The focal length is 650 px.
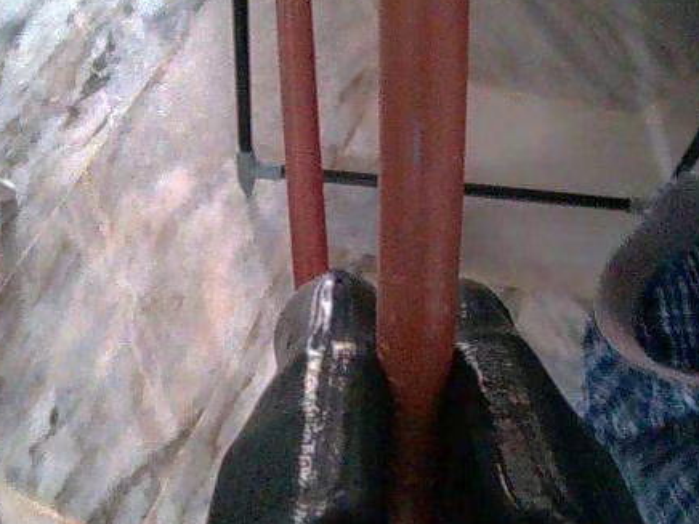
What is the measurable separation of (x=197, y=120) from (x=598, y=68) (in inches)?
23.39

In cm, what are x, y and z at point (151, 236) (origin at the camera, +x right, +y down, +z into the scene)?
(-25.8, -3.3, 83.8)

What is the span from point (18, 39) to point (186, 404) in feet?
1.942

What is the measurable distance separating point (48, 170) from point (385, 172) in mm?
901

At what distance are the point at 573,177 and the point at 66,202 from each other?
688 mm

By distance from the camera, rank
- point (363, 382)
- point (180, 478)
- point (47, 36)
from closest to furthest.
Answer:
point (363, 382) → point (180, 478) → point (47, 36)

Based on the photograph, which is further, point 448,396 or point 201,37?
point 201,37

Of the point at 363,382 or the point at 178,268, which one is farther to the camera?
the point at 178,268

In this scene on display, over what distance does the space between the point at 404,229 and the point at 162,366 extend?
76.0 centimetres

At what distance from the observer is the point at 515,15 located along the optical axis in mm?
999

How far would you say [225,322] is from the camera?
80.1 centimetres

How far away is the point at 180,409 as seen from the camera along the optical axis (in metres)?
0.760

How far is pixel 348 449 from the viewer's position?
0.191ft

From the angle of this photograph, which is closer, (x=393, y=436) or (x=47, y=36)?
(x=393, y=436)

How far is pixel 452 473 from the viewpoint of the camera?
67 mm

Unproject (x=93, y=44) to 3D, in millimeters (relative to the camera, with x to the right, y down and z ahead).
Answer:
(-371, -315, 935)

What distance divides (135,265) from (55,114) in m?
0.258

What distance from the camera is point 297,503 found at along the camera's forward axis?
55mm

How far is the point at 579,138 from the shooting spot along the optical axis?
3.049 ft

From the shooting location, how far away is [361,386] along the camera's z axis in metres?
0.065

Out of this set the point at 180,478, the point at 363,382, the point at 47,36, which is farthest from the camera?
the point at 47,36

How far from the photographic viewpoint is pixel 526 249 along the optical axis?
2.840ft

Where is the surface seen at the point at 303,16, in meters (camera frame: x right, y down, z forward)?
(-0.011, -0.056, 0.149)
